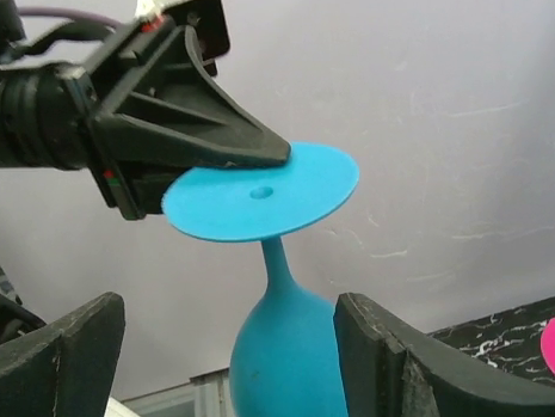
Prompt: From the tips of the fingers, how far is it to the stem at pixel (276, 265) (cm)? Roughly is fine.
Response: 5

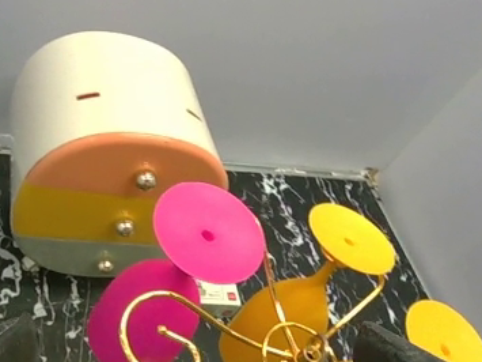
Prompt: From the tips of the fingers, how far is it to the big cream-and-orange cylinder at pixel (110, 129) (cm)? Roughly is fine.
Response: 38

